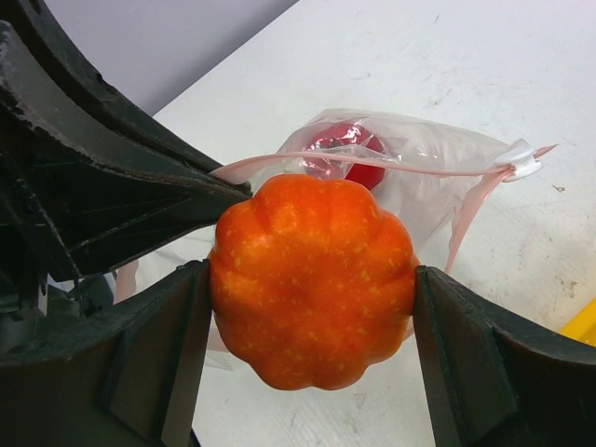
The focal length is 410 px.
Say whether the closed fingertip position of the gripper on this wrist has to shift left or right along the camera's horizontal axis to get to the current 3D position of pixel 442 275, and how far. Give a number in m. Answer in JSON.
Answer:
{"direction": "right", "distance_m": 0.040}

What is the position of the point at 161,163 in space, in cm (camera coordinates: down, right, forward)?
(-2.2, -5.0, 15.2)

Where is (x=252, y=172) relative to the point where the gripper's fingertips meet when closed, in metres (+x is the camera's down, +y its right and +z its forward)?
(-0.041, -0.026, 0.033)

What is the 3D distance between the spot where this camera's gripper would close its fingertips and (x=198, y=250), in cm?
33.5

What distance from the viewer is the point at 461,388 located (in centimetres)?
9.5

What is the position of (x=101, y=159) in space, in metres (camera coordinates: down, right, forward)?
(-0.020, -0.061, 0.128)

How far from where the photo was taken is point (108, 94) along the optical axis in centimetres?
14.6

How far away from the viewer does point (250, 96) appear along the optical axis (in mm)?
548

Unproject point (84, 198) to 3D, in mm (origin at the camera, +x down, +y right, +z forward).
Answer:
(-9, -78, 152)

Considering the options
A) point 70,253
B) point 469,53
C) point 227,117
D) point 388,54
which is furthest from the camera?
point 227,117

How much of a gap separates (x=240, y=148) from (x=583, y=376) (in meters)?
0.492

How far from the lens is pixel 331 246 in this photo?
12.9 centimetres

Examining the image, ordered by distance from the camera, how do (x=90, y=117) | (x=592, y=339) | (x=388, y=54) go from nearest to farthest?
(x=90, y=117), (x=592, y=339), (x=388, y=54)

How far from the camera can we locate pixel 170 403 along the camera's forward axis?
10.5 centimetres

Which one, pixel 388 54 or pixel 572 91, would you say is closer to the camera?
pixel 572 91

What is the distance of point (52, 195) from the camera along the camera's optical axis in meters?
0.138

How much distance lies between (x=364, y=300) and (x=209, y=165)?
0.300 ft

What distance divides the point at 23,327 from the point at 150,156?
0.262 metres

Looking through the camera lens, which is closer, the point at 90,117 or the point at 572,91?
the point at 90,117

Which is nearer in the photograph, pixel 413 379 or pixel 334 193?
pixel 334 193

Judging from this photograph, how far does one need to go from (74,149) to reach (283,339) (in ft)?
0.279

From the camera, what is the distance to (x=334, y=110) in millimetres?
489

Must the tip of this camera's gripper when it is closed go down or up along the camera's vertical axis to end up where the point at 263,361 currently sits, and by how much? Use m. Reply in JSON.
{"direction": "down", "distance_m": 0.028}

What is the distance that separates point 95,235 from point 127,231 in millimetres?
13

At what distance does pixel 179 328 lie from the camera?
111 mm

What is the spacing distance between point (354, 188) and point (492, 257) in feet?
0.924

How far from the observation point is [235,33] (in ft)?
1.998
